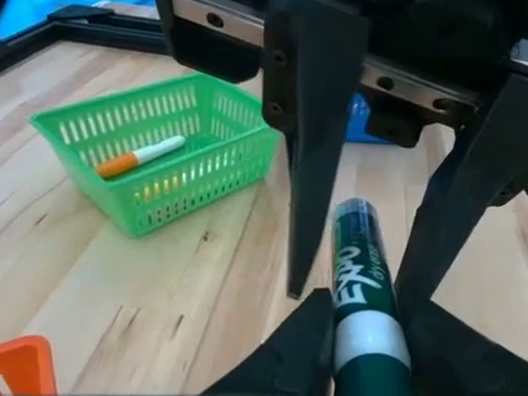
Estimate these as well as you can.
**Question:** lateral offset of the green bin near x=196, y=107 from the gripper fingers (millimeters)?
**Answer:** 130 mm left

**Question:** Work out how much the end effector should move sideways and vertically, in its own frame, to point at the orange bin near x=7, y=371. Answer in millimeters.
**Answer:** 138 mm left, then 53 mm down

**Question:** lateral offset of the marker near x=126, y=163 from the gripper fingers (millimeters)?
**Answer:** 175 mm left

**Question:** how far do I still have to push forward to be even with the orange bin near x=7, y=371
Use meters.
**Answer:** 0.045 m

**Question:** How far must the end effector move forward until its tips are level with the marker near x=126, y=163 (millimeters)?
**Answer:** 250 mm

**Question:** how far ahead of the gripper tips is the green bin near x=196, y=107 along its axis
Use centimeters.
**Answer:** 30.9 cm

